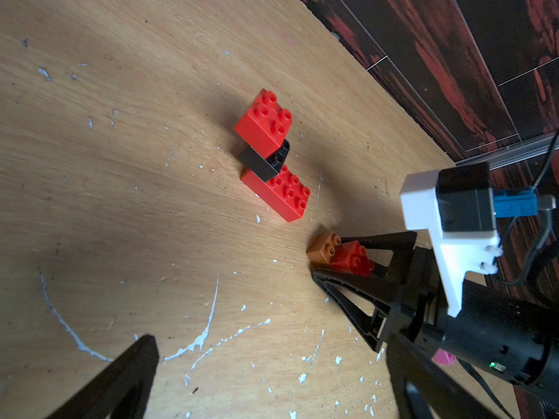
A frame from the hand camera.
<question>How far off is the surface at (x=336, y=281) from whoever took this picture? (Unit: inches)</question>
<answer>8.9 in</answer>
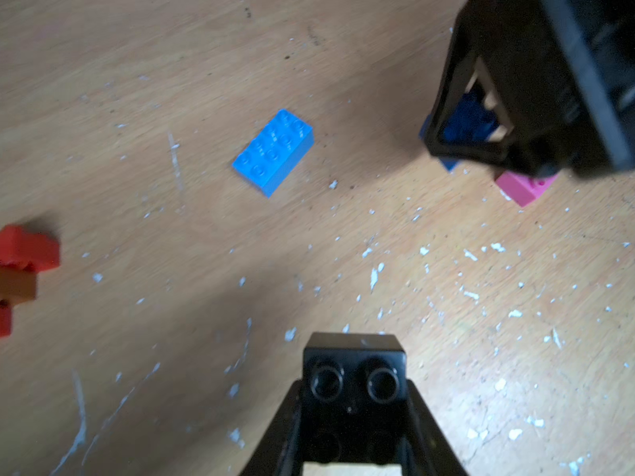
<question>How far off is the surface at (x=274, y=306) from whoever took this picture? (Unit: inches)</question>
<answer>8.0 in</answer>
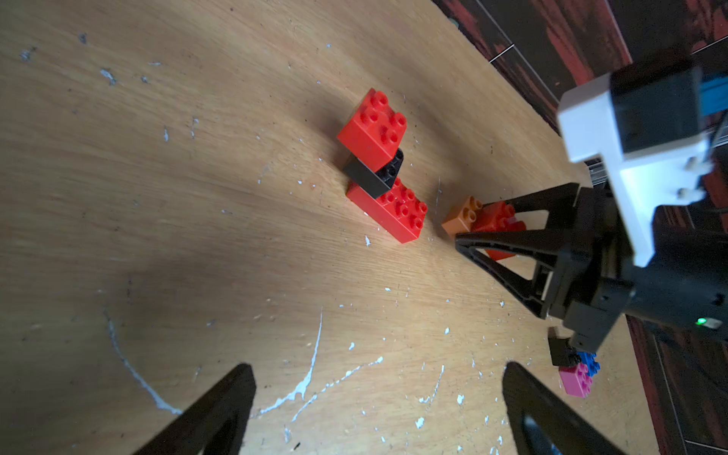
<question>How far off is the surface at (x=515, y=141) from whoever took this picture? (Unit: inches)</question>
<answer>18.0 in</answer>
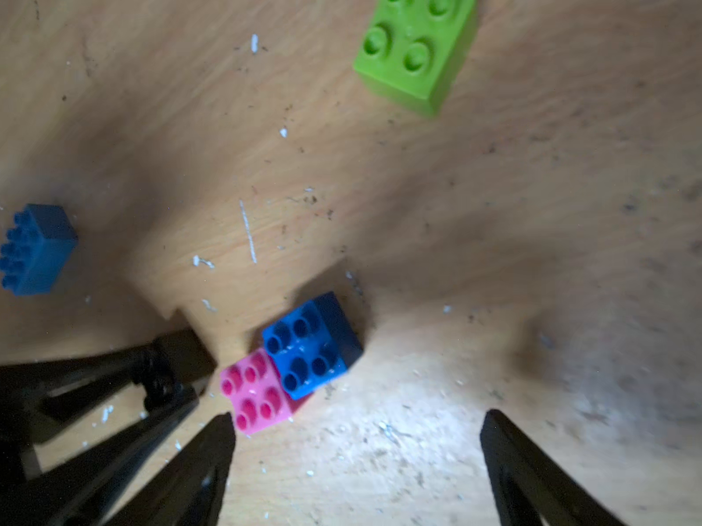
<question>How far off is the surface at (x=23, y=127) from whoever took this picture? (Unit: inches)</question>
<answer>9.3 in</answer>
